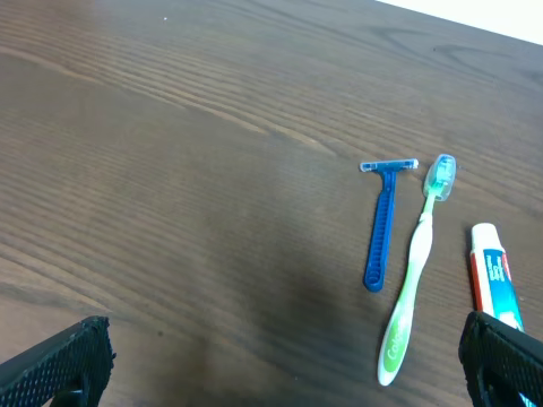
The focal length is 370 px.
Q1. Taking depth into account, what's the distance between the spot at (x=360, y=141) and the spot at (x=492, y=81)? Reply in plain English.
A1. It's about 21.9 centimeters.

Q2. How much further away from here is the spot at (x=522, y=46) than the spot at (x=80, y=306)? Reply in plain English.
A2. Roughly 27.8 centimeters.

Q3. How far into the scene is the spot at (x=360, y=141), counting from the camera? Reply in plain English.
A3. 32.3 centimeters or so.

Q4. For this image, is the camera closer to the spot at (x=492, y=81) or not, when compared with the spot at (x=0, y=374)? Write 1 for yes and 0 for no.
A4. 0

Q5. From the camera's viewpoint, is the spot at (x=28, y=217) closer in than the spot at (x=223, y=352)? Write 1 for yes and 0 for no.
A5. 0

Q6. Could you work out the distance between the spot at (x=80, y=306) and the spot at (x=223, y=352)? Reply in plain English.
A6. Best guess: 8.4 centimeters.

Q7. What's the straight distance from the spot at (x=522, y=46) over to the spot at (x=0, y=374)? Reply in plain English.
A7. Somewhere around 61.9 centimeters.

